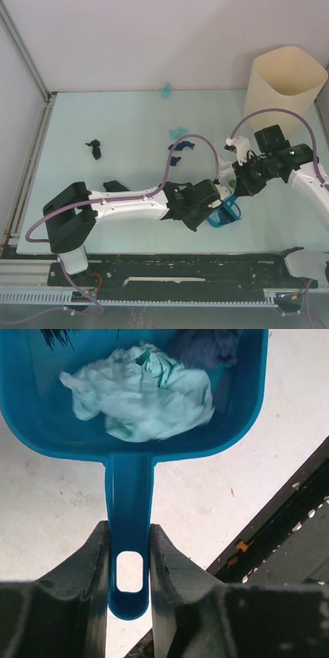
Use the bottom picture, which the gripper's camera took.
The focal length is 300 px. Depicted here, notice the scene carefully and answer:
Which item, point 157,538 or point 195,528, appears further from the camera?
point 195,528

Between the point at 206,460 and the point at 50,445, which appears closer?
the point at 50,445

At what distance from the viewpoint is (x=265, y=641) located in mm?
31

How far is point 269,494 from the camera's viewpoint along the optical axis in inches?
8.07

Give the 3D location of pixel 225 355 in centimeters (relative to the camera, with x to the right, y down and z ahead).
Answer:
(2.6, -6.0, 13.1)

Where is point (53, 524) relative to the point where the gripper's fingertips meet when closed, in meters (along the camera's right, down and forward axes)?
(-0.059, 0.003, 0.045)

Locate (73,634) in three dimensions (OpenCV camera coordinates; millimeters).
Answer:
(-16, 26, 51)

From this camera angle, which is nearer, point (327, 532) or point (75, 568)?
point (75, 568)

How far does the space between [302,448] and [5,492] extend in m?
0.192

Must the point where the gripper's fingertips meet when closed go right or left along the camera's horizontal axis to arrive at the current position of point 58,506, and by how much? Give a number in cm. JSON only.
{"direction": "left", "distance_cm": 5.4}

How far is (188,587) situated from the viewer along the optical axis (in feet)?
0.234

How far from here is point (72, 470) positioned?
18.1cm

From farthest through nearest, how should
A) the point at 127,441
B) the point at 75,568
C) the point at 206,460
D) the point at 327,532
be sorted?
1. the point at 327,532
2. the point at 206,460
3. the point at 127,441
4. the point at 75,568

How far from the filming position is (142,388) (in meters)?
0.125

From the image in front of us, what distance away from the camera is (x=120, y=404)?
0.123m

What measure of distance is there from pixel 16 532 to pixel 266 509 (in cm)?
17.2

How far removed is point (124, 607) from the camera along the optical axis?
0.452 feet

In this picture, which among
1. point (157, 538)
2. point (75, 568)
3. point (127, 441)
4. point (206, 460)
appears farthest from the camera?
point (206, 460)

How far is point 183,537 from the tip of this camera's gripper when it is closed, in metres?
0.069

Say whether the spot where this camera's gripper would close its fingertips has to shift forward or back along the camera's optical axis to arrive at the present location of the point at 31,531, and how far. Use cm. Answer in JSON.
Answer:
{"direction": "forward", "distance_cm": 4.5}

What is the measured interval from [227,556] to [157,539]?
0.128m

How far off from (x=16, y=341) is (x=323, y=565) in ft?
0.803

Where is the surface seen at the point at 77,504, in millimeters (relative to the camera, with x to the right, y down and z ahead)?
(-58, 7, 190)

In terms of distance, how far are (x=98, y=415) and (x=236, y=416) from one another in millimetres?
64

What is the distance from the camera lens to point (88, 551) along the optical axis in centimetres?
9.9

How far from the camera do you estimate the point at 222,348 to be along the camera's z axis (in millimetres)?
130
